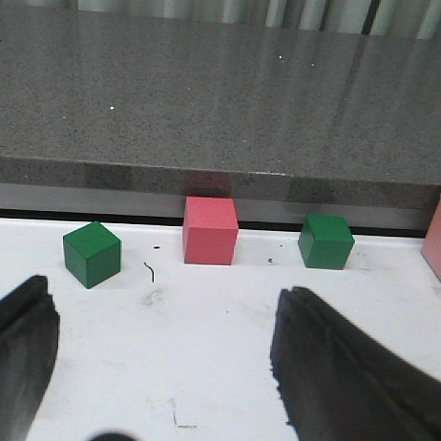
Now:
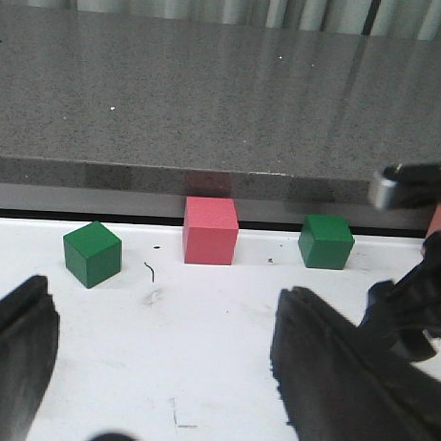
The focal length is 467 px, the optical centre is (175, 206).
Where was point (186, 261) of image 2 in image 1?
[186, 261]
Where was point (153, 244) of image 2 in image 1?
[152, 244]
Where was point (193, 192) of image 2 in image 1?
[193, 192]
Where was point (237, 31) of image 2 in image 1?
[237, 30]
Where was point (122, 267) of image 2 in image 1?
[122, 267]
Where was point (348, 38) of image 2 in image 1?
[348, 38]
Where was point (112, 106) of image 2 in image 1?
[111, 106]
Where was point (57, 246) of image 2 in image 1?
[57, 246]
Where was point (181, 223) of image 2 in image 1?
[181, 223]
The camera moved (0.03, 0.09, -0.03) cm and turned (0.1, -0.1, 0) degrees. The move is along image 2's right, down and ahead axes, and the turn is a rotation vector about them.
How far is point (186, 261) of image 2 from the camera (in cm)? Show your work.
In image 1: (186, 261)
Lens distortion: small
Corrected for the turn = (186, 261) rotated by (-0.1, 0.1, 0) degrees = (187, 262)
Disparity in x = 187 - 186 = 1 px, too small to triangulate
Depth ≈ 57.5 cm
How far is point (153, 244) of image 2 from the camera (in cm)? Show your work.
In image 1: (152, 244)
Lens distortion: small
Corrected for the turn = (152, 244) rotated by (-0.1, 0.1, 0) degrees = (153, 245)
Disparity in y = 245 - 244 = 1 px, too small to triangulate
Depth ≈ 59.9 cm
